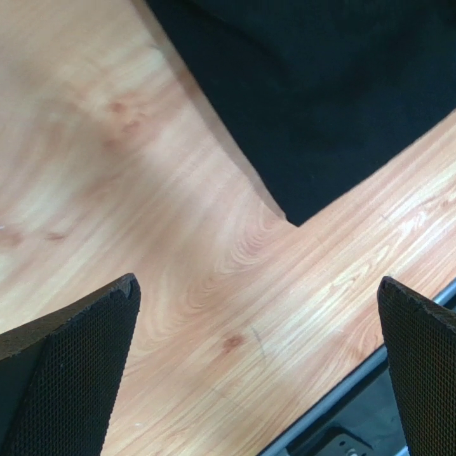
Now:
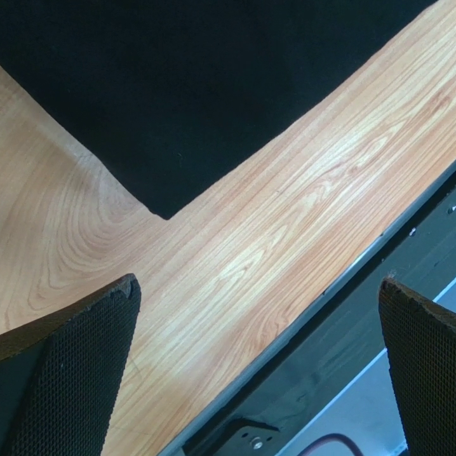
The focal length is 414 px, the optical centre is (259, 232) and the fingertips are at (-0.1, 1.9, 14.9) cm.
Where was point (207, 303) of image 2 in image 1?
[322, 305]
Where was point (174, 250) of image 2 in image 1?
[303, 255]
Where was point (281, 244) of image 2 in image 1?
[383, 262]
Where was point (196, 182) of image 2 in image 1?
[320, 198]
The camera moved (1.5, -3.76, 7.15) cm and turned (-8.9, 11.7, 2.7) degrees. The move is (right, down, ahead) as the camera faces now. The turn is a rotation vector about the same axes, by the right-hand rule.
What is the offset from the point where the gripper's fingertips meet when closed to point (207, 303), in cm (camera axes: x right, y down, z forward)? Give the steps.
Match in image 1: (322, 305)
Lens distortion: small
Without the rotation = (322, 305) rotated by (8.9, -11.7, -2.7) degrees = (238, 238)
Disparity in y = 238 - 303 = -65 px
Pixels from centre = 238 - 232 = 6 px
Depth = (focal length * move down - pixels from centre * move ahead) / disparity = (414 * (-3.76) - 6 * 7.15) / (-65) = (-1556.64 - 42.9) / (-65) = -1599.54 / (-65) = 24.6 cm
Right of the camera = (x - centre x) * depth / focal length = (207 - 259) * 24.6 / 414 = -3.1 cm
Down from the camera = (y - centre y) * depth / focal length = (303 - 232) * 24.6 / 414 = 4.2 cm
From the fingertips = (right, down, depth) - fingertips = (-3.1, 4.2, 24.6) - (-0.1, 1.9, 14.9) = (-3.0, 2.3, 9.7) cm
Between the fingers? no
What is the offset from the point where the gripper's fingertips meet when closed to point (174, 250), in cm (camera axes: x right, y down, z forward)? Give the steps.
Match in image 1: (303, 255)
Lens distortion: small
Without the rotation = (303, 255) rotated by (8.9, -11.7, -2.7) degrees = (218, 190)
Disparity in y = 190 - 250 = -60 px
Pixels from centre = 190 - 232 = -42 px
Depth = (focal length * move down - pixels from centre * move ahead) / disparity = (414 * (-3.76) - (-42) * 7.15) / (-60) = (-1556.64 - (-300.3)) / (-60) = -1256.34 / (-60) = 20.9 cm
Right of the camera = (x - centre x) * depth / focal length = (174 - 259) * 20.9 / 414 = -4.3 cm
Down from the camera = (y - centre y) * depth / focal length = (250 - 232) * 20.9 / 414 = 0.9 cm
From the fingertips = (right, down, depth) - fingertips = (-4.3, 0.9, 20.9) - (-0.1, 1.9, 14.9) = (-4.2, -1.0, 6.0) cm
Between the fingers? no
